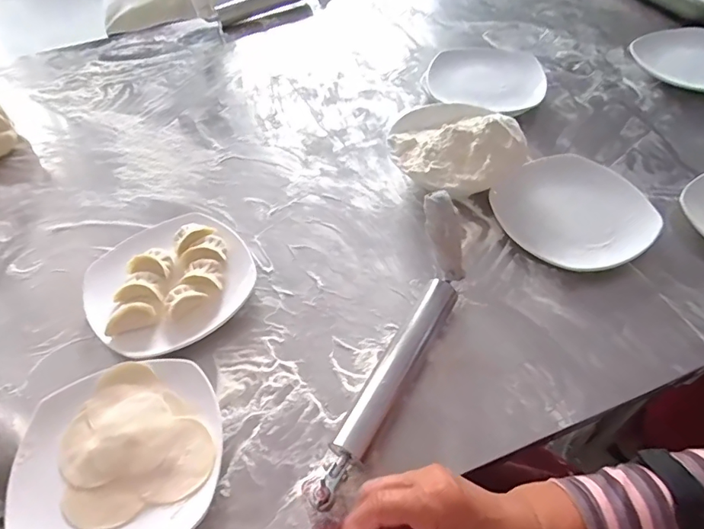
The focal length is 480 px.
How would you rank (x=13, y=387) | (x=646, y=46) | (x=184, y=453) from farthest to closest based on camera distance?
(x=646, y=46), (x=13, y=387), (x=184, y=453)

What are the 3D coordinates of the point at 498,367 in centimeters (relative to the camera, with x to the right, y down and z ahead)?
(14.7, 10.4, 47.6)

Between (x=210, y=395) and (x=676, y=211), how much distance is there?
58.1cm

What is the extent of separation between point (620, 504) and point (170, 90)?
849 mm

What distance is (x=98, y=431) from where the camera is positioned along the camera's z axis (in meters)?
0.44

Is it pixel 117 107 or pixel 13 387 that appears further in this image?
pixel 117 107

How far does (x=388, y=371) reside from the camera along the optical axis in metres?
0.44

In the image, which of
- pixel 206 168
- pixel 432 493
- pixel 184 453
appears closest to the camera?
pixel 432 493

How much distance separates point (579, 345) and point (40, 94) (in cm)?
93.0

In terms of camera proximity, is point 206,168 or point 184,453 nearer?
point 184,453

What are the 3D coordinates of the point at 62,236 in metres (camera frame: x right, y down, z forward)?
(-0.374, -0.036, 0.625)

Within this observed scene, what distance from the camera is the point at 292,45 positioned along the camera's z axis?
3.030 ft

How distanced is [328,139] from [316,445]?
457 millimetres

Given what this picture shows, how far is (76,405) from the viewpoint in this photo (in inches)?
18.13

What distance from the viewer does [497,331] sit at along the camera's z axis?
509 millimetres

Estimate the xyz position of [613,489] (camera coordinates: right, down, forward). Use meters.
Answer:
(0.181, 0.155, 0.325)

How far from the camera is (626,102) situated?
0.76 meters

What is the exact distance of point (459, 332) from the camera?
504 millimetres

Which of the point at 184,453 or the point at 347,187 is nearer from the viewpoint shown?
the point at 184,453

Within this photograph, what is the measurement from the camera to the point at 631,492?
32.2cm

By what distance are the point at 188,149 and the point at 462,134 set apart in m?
0.40

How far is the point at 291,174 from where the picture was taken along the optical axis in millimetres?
678

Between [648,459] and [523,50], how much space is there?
71.7 centimetres
